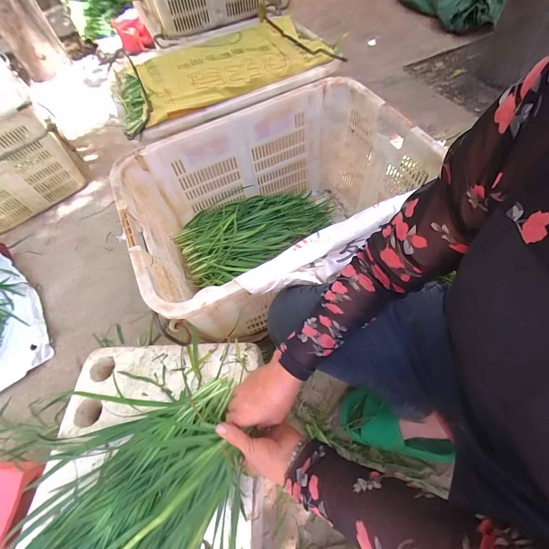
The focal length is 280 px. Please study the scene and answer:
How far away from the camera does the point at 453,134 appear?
117.2 cm

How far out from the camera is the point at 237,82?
76.4 cm

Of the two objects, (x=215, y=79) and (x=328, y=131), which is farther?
(x=328, y=131)

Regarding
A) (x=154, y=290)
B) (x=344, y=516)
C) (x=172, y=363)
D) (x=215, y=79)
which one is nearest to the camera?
(x=344, y=516)

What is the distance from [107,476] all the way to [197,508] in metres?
0.168

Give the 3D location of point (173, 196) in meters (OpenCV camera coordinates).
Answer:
(-0.287, -0.222, 0.808)

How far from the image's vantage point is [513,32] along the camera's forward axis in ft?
3.751

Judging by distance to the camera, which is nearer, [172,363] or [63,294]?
[172,363]

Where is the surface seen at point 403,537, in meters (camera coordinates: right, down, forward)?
(0.111, 0.227, 0.244)

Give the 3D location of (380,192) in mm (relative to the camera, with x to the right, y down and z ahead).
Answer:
(315, -242, 843)

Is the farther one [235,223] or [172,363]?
[235,223]

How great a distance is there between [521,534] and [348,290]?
249 millimetres

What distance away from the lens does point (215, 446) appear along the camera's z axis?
0.410m

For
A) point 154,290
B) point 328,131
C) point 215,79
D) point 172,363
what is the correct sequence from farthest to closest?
point 328,131
point 215,79
point 172,363
point 154,290

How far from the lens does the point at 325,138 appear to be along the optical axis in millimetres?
906

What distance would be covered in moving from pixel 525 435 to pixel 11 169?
1.357 m

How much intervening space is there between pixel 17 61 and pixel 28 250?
1.197 metres

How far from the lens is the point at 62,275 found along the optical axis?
947 mm

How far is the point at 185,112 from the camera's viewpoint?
735 mm

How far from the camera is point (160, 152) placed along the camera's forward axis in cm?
69.8

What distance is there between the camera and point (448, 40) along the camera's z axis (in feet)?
5.240

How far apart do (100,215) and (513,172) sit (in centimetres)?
122.5

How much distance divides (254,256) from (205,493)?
21.87 inches
